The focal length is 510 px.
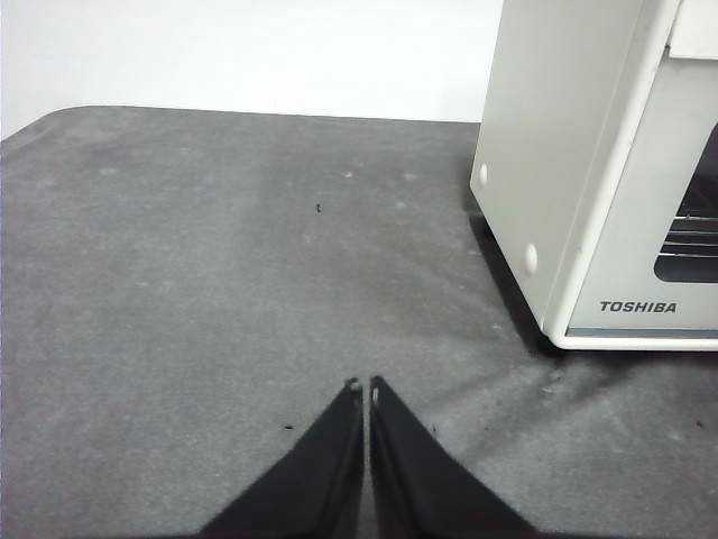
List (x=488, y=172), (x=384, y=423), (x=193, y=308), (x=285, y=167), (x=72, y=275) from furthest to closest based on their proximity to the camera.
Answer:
(x=285, y=167) > (x=488, y=172) > (x=72, y=275) > (x=193, y=308) > (x=384, y=423)

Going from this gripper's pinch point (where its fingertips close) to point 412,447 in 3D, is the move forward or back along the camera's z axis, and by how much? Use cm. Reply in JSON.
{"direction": "back", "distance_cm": 3.7}

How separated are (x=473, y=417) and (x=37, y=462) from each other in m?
0.207

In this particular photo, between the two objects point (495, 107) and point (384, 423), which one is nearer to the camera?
point (384, 423)

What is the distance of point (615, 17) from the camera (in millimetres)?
212

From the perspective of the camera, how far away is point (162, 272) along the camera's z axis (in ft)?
1.177

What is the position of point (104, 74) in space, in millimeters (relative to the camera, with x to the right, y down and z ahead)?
(-332, -247, 647)

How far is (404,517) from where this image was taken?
0.235ft

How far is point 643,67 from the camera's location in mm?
195

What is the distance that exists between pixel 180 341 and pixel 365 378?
11.2 centimetres

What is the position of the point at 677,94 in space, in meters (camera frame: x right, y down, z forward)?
(0.121, -0.069, 0.200)

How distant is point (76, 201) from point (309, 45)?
346 mm

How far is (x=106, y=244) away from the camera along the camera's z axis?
385 millimetres

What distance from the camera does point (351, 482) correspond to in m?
0.094

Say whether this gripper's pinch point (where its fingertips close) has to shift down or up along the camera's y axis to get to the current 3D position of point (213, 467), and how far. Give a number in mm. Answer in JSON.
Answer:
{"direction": "down", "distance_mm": 60}

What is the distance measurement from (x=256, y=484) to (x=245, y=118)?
632mm

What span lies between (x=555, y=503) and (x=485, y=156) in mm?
256

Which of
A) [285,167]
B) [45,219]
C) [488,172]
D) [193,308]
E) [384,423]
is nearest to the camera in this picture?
[384,423]

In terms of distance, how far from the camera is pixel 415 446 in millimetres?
87

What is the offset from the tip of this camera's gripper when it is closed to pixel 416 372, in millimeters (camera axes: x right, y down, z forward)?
(27, 29, 166)

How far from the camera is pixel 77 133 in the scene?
0.578 m

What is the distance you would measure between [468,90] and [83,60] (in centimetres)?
48.9

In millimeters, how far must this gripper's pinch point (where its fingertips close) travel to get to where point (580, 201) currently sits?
164

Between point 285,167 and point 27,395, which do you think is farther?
point 285,167

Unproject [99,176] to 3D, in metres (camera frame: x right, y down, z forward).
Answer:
(-0.254, -0.088, 0.484)

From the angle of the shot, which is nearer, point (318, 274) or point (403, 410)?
point (403, 410)

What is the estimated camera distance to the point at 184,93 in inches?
26.10
